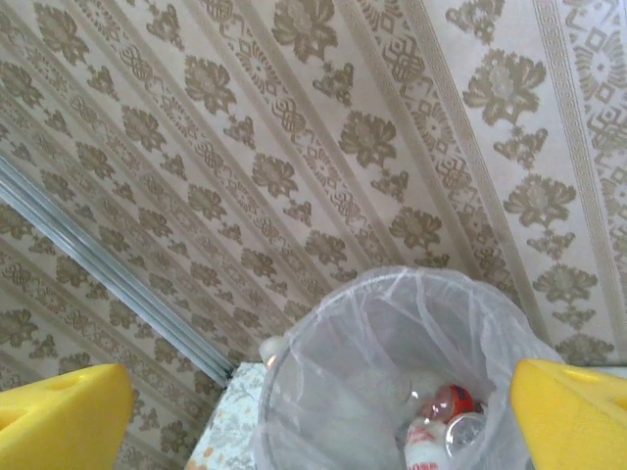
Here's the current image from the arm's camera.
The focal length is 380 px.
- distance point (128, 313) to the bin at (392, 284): 63 centimeters.
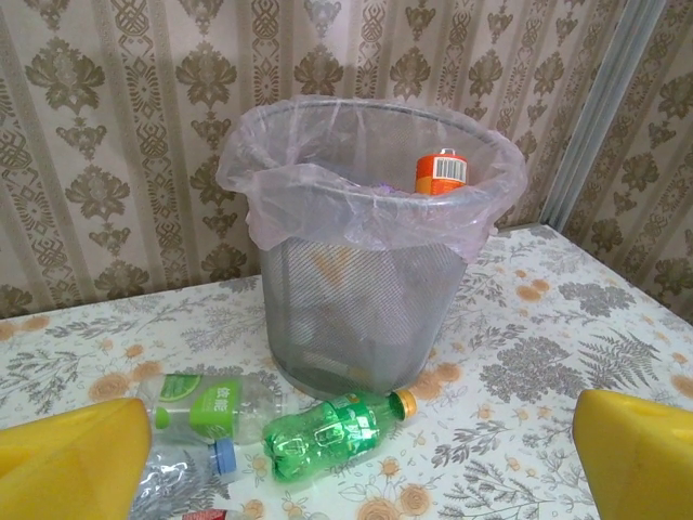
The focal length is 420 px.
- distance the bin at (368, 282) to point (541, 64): 57 centimeters.
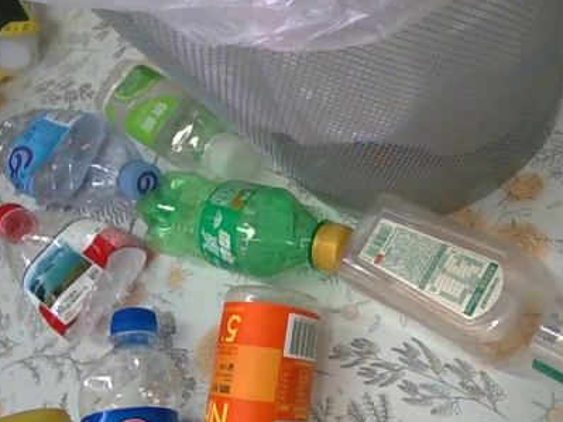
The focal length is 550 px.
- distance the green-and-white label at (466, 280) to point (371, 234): 6 centimeters.
